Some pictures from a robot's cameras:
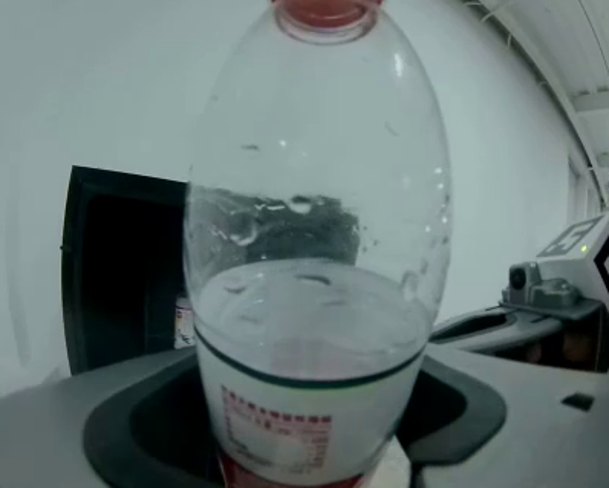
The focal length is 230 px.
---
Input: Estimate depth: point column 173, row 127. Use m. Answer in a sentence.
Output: It's 0.597 m away.
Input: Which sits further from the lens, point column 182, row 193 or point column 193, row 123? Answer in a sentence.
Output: My answer is point column 193, row 123.
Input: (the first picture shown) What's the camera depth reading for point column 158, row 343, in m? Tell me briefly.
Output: Roughly 0.543 m from the viewpoint.
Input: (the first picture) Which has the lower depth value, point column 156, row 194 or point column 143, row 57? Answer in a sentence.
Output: It looks like point column 156, row 194 is nearer.
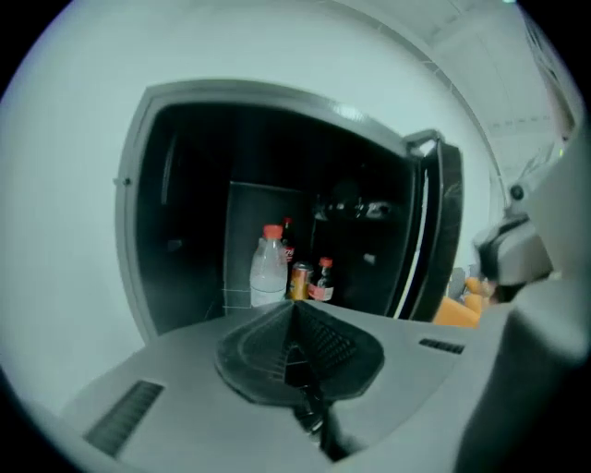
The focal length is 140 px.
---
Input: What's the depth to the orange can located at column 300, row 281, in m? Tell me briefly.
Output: About 0.334 m from the camera.
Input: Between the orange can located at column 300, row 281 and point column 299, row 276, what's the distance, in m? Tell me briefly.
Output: Approximately 0.012 m.
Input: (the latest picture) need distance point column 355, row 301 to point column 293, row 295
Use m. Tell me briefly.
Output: Around 0.157 m, point to point.
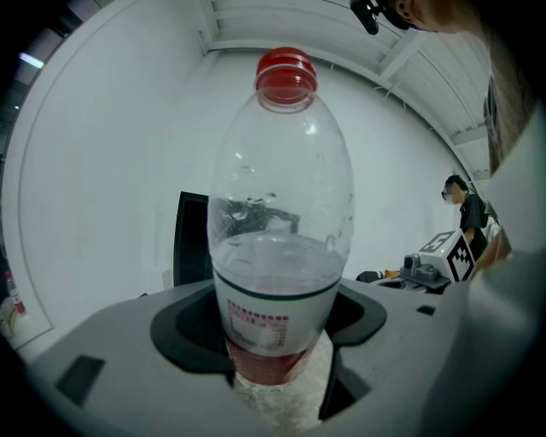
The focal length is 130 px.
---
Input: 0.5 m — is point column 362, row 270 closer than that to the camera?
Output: no
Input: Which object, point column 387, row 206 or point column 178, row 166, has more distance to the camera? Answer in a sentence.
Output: Point column 387, row 206 is more distant.
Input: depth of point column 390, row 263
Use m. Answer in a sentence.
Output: It's 1.031 m away.
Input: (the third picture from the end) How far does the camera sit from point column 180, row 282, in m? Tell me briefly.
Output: Somewhere near 0.555 m.
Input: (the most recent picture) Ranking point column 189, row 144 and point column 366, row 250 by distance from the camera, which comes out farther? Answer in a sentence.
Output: Point column 366, row 250 sits farther back.
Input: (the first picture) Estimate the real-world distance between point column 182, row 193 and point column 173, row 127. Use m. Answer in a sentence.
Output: The distance is about 0.474 m.
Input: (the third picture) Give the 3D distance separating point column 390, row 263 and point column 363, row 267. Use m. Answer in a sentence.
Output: They're about 0.409 m apart.
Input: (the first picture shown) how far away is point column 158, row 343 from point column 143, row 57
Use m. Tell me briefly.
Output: Looks like 0.865 m.
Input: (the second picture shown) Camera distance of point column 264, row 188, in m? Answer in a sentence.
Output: It's about 0.380 m away.
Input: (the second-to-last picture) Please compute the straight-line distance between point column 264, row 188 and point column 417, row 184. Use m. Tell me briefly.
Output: Roughly 0.352 m in a straight line.
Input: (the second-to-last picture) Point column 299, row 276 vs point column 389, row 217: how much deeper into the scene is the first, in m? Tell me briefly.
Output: 0.144 m behind.
